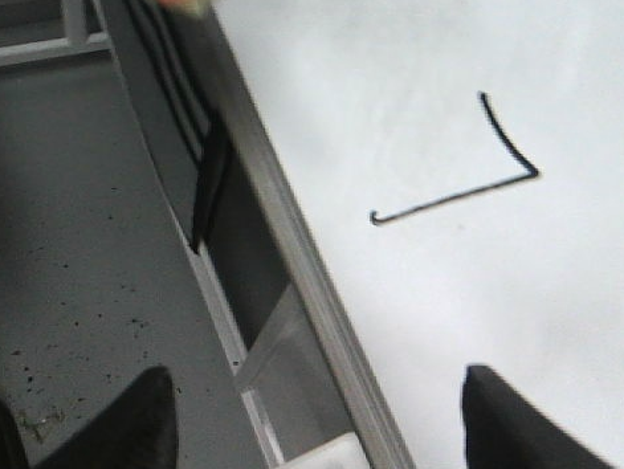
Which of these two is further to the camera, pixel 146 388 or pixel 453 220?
pixel 453 220

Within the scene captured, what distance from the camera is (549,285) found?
254mm

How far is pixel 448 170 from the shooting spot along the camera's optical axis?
28.1 centimetres

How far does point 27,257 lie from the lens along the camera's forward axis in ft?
3.661

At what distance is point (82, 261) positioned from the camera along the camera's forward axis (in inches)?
44.51

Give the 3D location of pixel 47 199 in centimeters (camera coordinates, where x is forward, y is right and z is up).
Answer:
(116.9, -46.9, 6.2)

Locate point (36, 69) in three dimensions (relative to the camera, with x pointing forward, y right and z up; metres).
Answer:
(1.277, -0.532, 0.318)

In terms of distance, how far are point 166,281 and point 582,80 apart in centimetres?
97.6

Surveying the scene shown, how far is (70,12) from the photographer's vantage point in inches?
45.88

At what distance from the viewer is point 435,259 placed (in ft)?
0.924

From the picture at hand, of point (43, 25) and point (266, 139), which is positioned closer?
point (266, 139)

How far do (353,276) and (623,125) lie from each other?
13.1 centimetres

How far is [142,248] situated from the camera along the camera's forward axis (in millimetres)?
1164

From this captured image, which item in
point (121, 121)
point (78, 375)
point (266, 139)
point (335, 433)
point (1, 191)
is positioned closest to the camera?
point (266, 139)

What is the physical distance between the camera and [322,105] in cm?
31.9

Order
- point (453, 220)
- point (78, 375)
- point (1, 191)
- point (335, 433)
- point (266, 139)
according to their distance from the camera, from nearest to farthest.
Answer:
point (453, 220)
point (266, 139)
point (335, 433)
point (78, 375)
point (1, 191)

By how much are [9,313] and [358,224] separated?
0.927 m

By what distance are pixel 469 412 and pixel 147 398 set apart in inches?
2.09

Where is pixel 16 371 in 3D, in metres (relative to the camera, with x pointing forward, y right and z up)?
(1.030, -0.459, -0.213)

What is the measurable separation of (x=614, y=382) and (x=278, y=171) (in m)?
0.180

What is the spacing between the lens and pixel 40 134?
1.221m

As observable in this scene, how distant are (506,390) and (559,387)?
0.545 ft

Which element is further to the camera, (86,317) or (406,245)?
(86,317)
